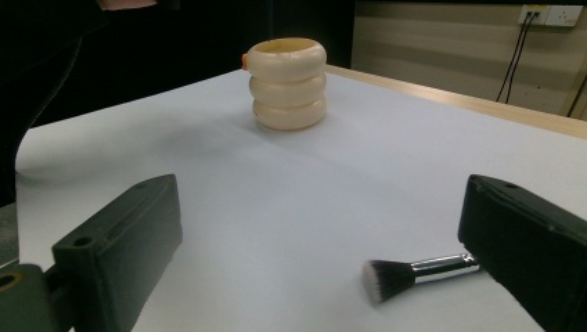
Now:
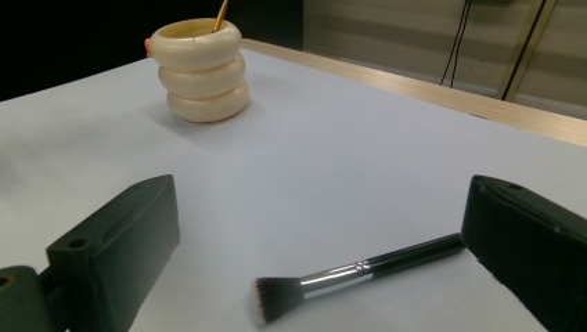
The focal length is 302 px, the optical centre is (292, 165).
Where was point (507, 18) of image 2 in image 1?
[568, 45]
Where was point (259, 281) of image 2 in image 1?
[373, 262]
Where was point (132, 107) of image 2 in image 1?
[216, 115]
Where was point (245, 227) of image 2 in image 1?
[342, 220]
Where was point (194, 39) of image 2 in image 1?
[287, 54]
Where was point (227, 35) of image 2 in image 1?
[315, 52]
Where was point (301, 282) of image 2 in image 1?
[411, 267]
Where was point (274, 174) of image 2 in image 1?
[361, 176]
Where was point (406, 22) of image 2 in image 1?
[456, 49]
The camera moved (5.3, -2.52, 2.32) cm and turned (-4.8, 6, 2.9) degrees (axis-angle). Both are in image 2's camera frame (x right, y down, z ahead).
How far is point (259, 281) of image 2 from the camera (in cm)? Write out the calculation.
Same point in image 1: (373, 262)
Lens distortion: small
Without the rotation = (373, 262) rotated by (4.8, -6, -2.9) degrees = (342, 230)
Shift in x = 342 - 259 = 83 px
Pixels from centre = 342 - 292 = 50 px
Depth = (focal length * move right - pixels from centre * move ahead) / shift = (302 * 5.3 - 50 * 2.32) / 83 = (1600.6 - 116) / 83 = 1484.6 / 83 = 17.9 cm
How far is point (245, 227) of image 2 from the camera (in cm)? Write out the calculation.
Same point in image 1: (342, 220)
Lens distortion: small
Without the rotation = (342, 220) rotated by (4.8, -6, -2.9) degrees = (312, 192)
Shift in x = 312 - 245 = 67 px
Pixels from centre = 312 - 292 = 20 px
Depth = (focal length * move right - pixels from centre * move ahead) / shift = (302 * 5.3 - 20 * 2.32) / 67 = (1600.6 - 46.4) / 67 = 1554.2 / 67 = 23.2 cm
